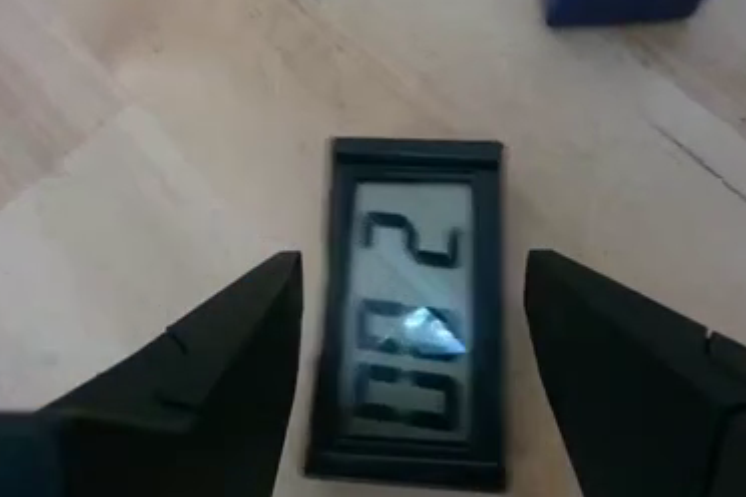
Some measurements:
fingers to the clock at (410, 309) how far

~9 mm

